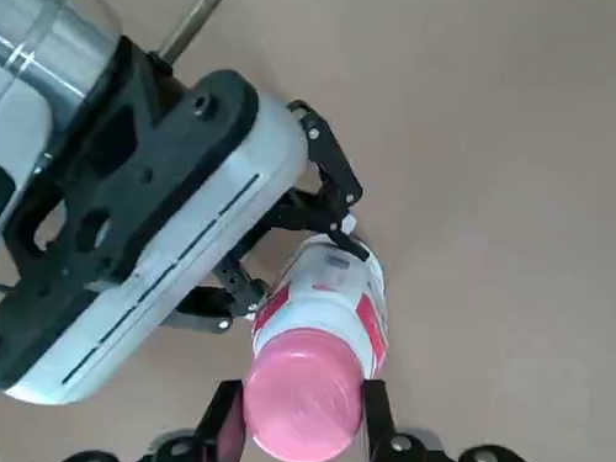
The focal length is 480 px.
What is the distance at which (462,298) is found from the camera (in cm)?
33.1

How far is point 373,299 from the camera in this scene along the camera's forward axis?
20.5 centimetres

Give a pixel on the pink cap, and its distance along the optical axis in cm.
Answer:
(304, 403), 13.8 cm

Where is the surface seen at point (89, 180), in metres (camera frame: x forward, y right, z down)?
(0.143, -0.064, -0.015)

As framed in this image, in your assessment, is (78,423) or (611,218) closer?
(611,218)

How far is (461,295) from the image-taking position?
331 millimetres

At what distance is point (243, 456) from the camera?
0.364 meters

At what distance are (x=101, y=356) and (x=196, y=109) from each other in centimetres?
7.9

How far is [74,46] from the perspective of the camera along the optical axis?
141 mm

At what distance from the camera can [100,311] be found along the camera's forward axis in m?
0.136

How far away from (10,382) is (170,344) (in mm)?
230

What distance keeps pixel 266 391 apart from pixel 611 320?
28.9 centimetres

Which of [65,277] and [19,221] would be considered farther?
[19,221]

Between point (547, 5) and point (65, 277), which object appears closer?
point (65, 277)

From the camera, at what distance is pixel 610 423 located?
0.328 meters

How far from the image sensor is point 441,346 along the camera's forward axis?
33.7 centimetres

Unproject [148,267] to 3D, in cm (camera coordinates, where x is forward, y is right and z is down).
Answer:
(13.4, -4.4, 1.0)

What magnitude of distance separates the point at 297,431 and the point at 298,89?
0.246m
